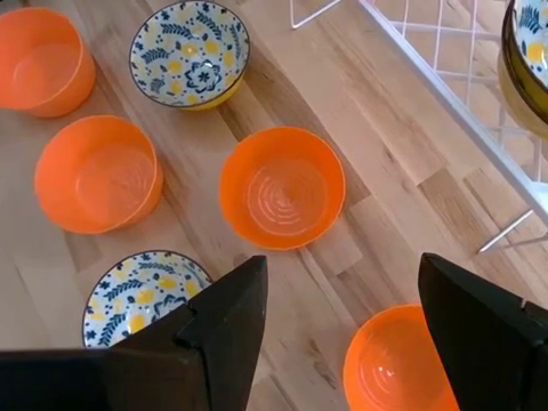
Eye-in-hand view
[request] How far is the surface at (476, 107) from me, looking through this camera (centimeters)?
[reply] 39.0 centimeters.
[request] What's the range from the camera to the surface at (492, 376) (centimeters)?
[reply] 6.6 centimeters.
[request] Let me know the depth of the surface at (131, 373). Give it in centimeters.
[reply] 4.2 centimeters.
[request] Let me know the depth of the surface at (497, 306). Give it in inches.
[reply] 2.7 inches.
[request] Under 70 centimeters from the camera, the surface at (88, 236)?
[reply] Yes.
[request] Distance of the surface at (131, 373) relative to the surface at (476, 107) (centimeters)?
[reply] 44.2 centimeters.
